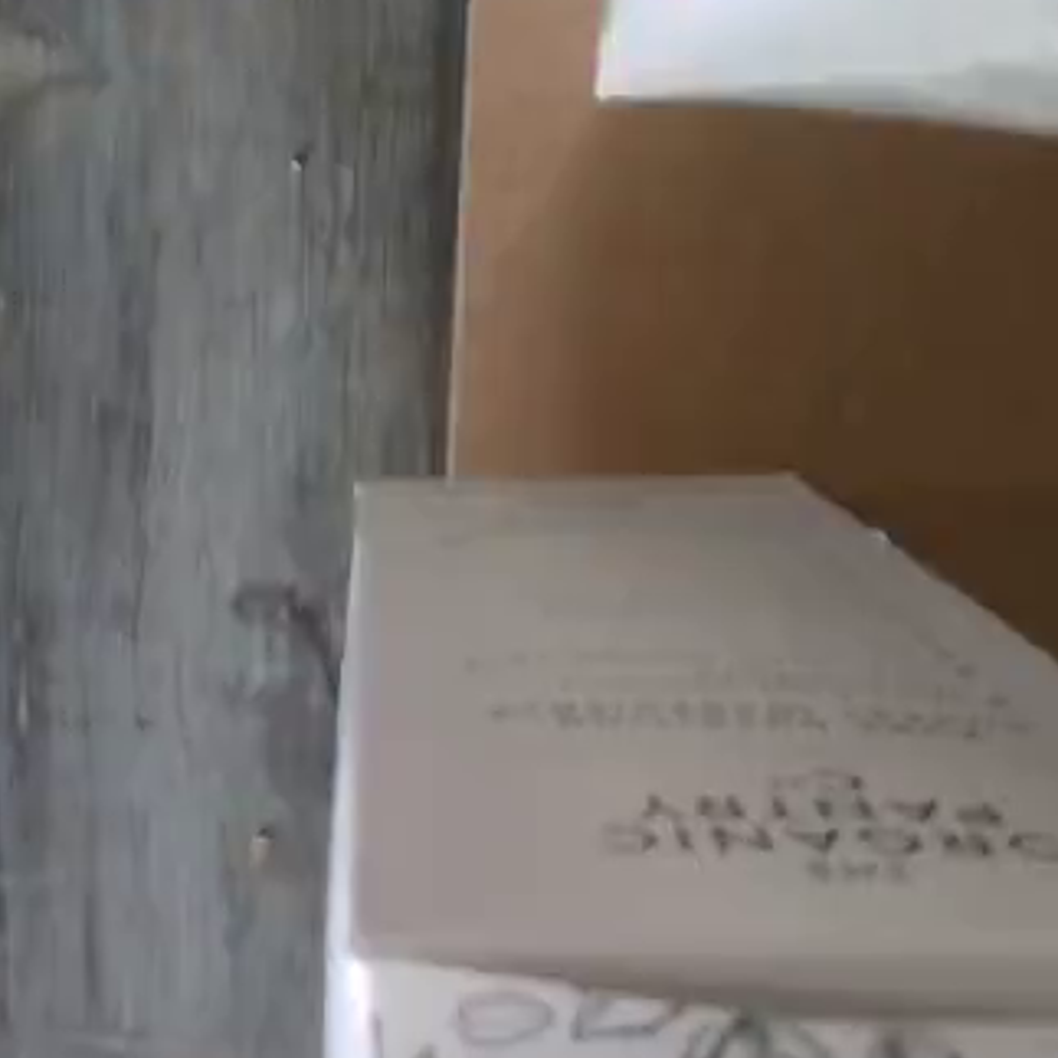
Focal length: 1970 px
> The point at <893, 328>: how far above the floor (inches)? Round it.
About 3 inches.
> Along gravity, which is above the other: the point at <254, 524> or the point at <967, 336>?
The point at <967, 336>.
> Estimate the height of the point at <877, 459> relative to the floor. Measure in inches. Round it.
About 3 inches.
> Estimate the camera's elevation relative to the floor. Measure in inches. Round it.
About 15 inches.
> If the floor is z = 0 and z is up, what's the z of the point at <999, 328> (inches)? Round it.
About 3 inches.
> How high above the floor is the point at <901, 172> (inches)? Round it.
About 3 inches.
